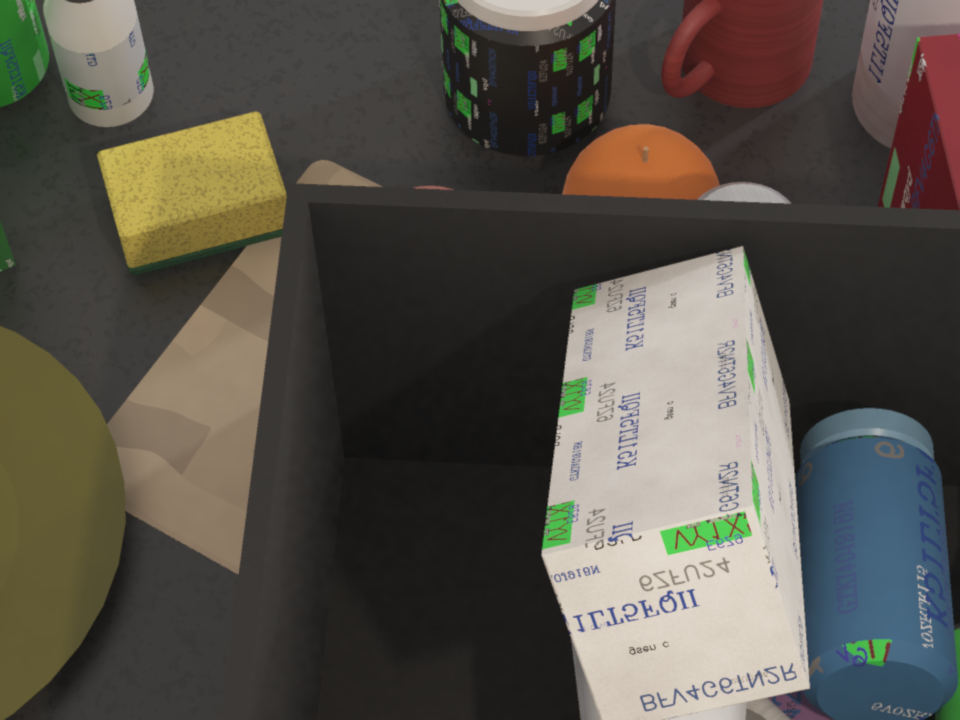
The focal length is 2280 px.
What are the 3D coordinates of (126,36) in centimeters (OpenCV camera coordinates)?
(-18.1, -16.6, 116.8)

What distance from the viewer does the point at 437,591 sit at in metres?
1.071

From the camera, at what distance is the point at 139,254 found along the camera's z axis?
3.784 feet

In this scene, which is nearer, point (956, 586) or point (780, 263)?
point (780, 263)

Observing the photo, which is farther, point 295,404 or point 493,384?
point 493,384

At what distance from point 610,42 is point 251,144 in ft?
0.624

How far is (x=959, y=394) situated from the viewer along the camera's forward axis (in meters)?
1.021

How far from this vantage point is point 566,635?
3.473 feet

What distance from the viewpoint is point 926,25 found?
111.2cm

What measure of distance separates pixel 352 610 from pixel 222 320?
6.97 inches

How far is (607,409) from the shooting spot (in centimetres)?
82.4

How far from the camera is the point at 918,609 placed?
912mm

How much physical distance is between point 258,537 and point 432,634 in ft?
0.759

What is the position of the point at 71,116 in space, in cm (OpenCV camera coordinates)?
(-21.9, -13.0, 122.2)

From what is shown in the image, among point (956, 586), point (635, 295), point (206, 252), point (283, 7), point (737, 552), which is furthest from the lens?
point (283, 7)

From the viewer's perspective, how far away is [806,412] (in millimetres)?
1043

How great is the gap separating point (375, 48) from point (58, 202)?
0.192m
